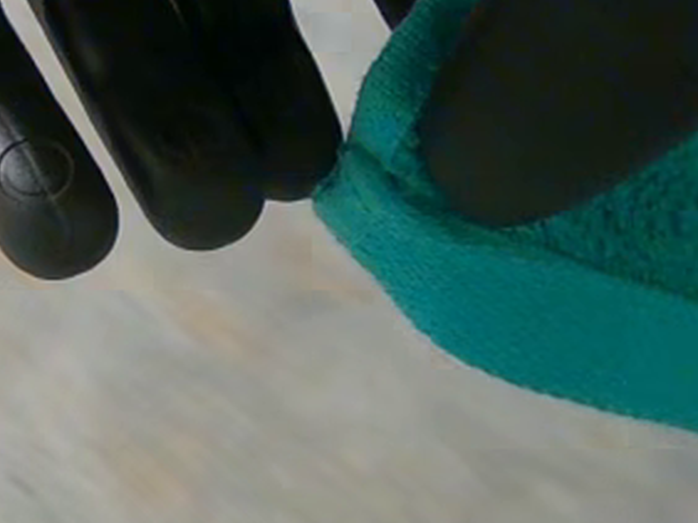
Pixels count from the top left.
Find the distance between point x=115, y=509 and the camera. Roughly is fine. Say it as you would aloud.
fifty-four centimetres
Find the distance between point x=550, y=494 and the camera. Roughly is fine. Say it as you would aloud.
fifty-one centimetres
Find the distance between point x=288, y=365 and the camera. Roughly is fine. Say it as you would aloud.
fifty-four centimetres
Find the distance between point x=389, y=340 and the camera. Roughly is fine. Say it as you would aloud.
fifty-three centimetres
